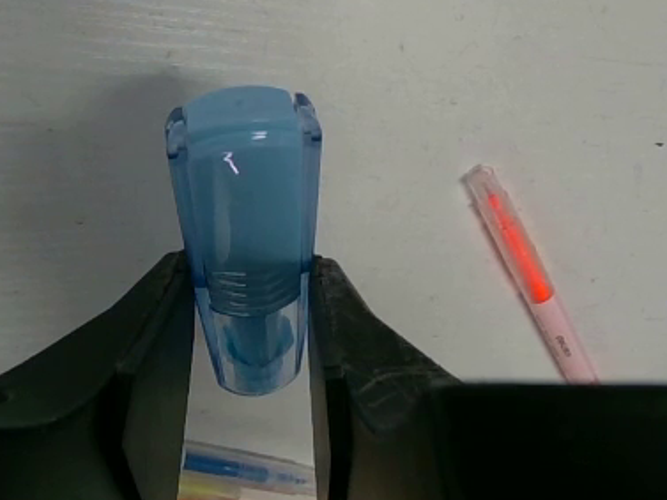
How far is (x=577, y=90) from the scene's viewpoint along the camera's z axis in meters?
0.21

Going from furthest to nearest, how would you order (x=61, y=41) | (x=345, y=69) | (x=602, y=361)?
(x=602, y=361)
(x=345, y=69)
(x=61, y=41)

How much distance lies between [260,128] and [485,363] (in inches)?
6.31

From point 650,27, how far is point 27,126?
177mm

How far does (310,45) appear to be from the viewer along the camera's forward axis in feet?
0.56

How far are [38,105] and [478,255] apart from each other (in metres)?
0.14

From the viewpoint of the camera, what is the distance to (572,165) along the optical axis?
22.1 cm

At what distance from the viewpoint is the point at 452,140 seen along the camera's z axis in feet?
0.66

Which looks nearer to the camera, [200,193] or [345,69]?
[200,193]

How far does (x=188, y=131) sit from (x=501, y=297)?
15.1 cm

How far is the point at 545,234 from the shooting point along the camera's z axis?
23.0cm

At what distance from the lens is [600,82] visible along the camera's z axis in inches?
8.26

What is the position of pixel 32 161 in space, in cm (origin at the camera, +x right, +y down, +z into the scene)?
(-7.1, -2.1, 15.8)

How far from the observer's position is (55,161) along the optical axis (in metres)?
0.16

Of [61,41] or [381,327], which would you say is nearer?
[381,327]

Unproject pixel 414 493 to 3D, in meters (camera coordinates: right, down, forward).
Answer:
(0.005, 0.016, 0.047)

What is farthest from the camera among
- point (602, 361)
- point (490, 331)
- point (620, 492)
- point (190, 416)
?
point (602, 361)

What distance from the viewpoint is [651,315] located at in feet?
0.88

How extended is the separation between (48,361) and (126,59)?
91mm

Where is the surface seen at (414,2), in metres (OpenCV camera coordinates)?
(0.021, -0.064, 0.176)

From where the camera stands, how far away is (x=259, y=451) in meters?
0.23

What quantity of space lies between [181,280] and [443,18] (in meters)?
0.10

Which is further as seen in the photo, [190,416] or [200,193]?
[190,416]
